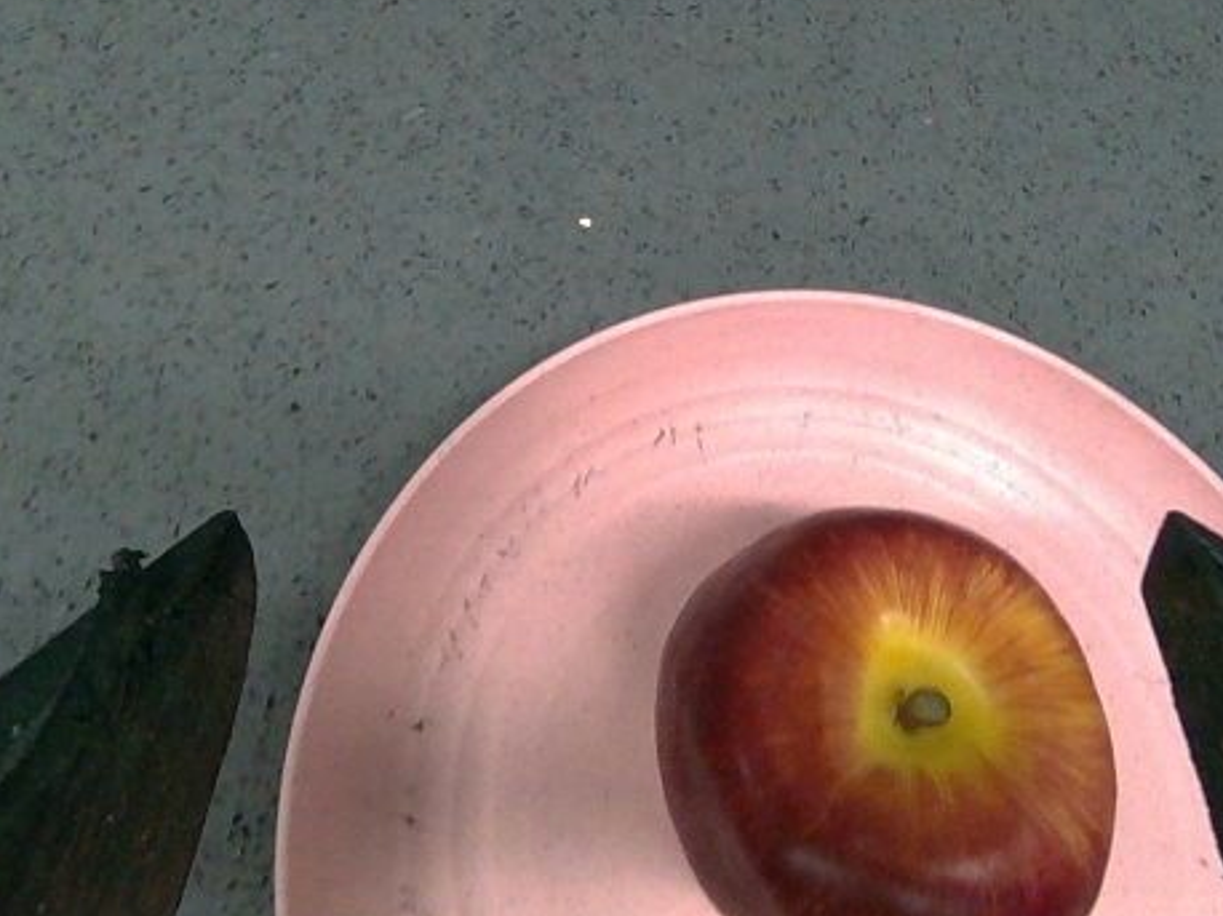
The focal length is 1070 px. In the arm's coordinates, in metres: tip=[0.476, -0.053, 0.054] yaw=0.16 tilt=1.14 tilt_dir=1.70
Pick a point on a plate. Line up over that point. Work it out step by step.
Plate: at (473, 815)
Where the gripper would land: (579, 841)
Error right in the image ≈ -0.021 m
Error up in the image ≈ 0.003 m
Image right, in the arm's axes = (cos(yaw), sin(yaw)) = (cos(0.16), sin(0.16)) = (0.987, 0.159)
Image up, in the arm's axes = (-sin(yaw), cos(yaw)) = (-0.159, 0.987)
Move = error right * image right + error up * image up = -0.021 * (0.987, 0.159) + 0.003 * (-0.159, 0.987) = (-0.021, 0.000) m
Target = tip + move = (0.476, -0.053) + (-0.021, 0.000) = (0.455, -0.053) m
Distance to move = sqrt((-0.021)^2 + 0.000^2) = 0.021 m
Lined up to begin with (within 0.02 m)? 0.021 >= 0.02, so no
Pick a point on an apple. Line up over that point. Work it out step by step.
Apple: at (885, 743)
Where the gripper would land: (579, 841)
Error right in the image ≈ 0.042 m
Error up in the image ≈ 0.001 m
Image right, in the arm's axes = (cos(yaw), sin(yaw)) = (cos(0.16), sin(0.16)) = (0.987, 0.159)
Image up, in the arm's axes = (-sin(yaw), cos(yaw)) = (-0.159, 0.987)
Move = error right * image right + error up * image up = 0.042 * (0.987, 0.159) + 0.001 * (-0.159, 0.987) = (0.041, 0.008) m
Target = tip + move = (0.476, -0.053) + (0.041, 0.008) = (0.517, -0.045) m
Distance to move = sqrt(0.041^2 + 0.008^2) = 0.042 m
Lined up to begin with (within 0.02 m)? 0.042 >= 0.02, so no
